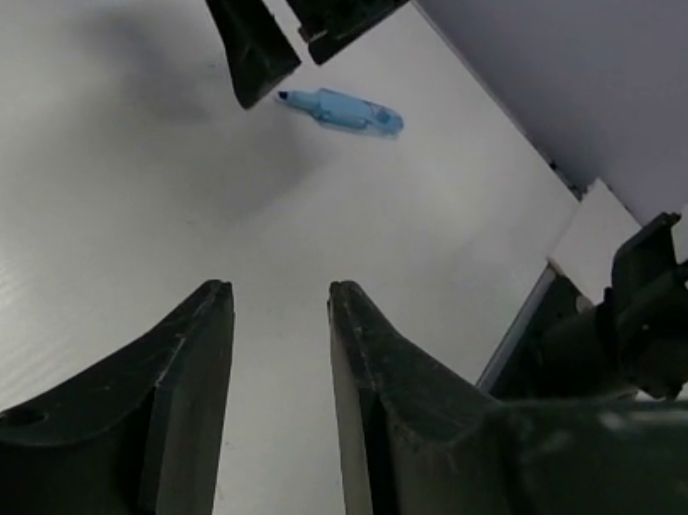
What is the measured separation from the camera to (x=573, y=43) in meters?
0.672

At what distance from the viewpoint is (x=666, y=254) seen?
1.354 feet

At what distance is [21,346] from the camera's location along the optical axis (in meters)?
0.282

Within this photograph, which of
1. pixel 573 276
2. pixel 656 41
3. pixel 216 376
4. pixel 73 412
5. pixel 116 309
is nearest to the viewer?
pixel 73 412

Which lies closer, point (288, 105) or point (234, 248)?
point (234, 248)

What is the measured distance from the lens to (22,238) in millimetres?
304

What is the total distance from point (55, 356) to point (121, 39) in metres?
0.211

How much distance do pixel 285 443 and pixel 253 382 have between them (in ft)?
0.114

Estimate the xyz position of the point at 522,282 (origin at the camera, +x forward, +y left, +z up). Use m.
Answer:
(0.544, -0.143, -0.019)

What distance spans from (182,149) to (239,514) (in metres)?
0.205

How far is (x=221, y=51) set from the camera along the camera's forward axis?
451mm

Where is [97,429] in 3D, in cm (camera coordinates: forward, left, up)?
(6.5, 2.5, -1.7)

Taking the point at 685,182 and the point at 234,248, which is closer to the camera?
the point at 234,248

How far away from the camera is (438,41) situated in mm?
657

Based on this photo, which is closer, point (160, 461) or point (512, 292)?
point (160, 461)

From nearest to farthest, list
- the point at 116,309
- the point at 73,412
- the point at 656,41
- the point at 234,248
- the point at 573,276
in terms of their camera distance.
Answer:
the point at 73,412
the point at 116,309
the point at 234,248
the point at 573,276
the point at 656,41

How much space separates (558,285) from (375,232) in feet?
0.622

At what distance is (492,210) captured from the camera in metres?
0.568

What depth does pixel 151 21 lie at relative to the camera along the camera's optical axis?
42.3 centimetres

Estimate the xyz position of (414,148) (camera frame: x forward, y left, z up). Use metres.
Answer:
(0.541, -0.057, 0.089)

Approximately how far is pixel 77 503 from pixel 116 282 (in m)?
0.286

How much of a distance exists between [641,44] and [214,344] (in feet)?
2.122

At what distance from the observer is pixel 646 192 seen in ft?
2.317
